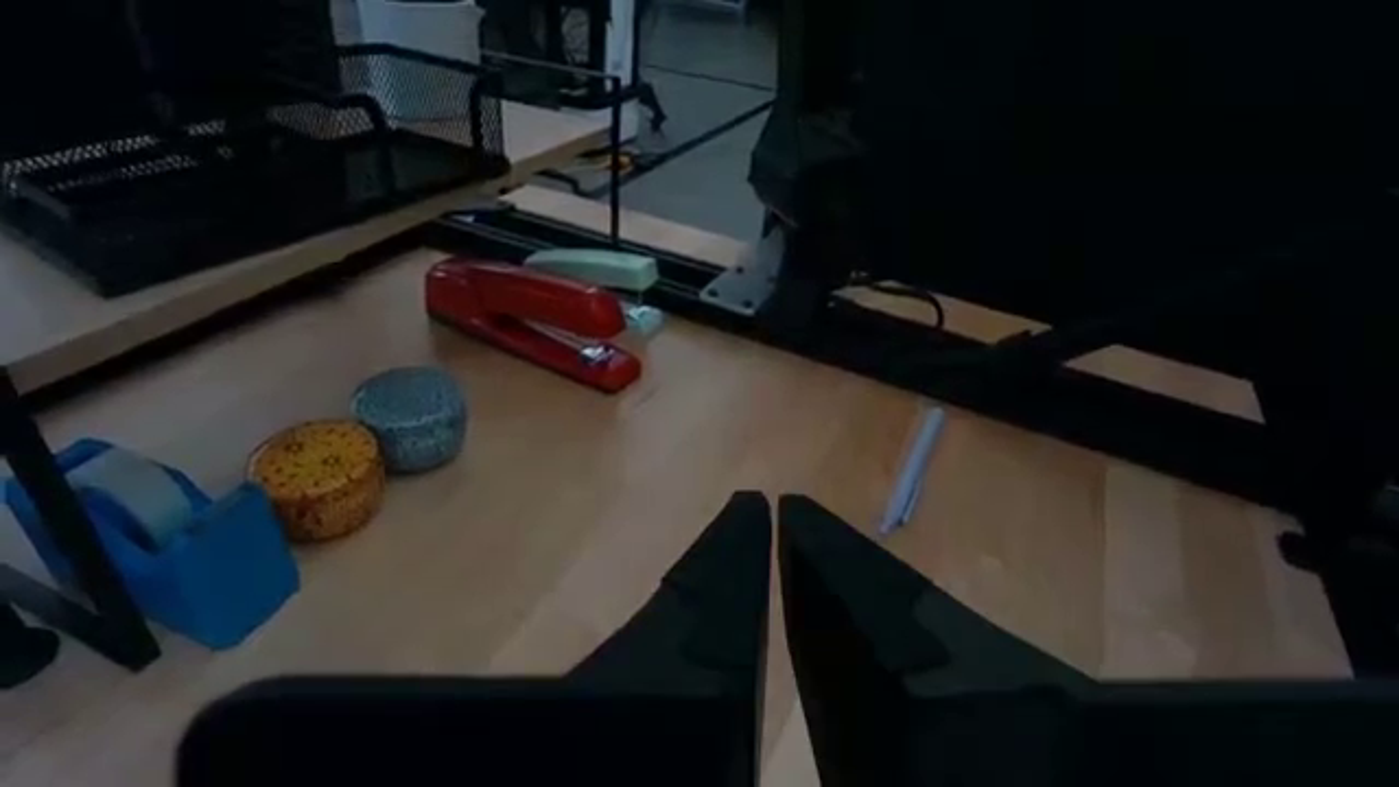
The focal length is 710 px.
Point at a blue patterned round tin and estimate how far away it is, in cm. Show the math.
Pixel: (409, 403)
Edges: (390, 372), (444, 462)
Apparent size = √((444 - 390)² + (462 - 372)²) = 105 px
Actual size ≈ 6.4 cm
Distance from the camera = focal length · actual size / apparent size = 710 · 6.4 / 105 = 43.3 cm
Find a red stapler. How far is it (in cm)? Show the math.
Pixel: (551, 318)
Edges: (520, 357), (553, 276)
Apparent size = √((553 - 520)² + (357 - 276)²) = 87 px
Actual size ≈ 6.6 cm
Distance from the camera = focal length · actual size / apparent size = 710 · 6.6 / 87 = 53.9 cm
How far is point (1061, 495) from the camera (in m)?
0.456
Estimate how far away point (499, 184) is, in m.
0.434
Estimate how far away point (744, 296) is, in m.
0.601
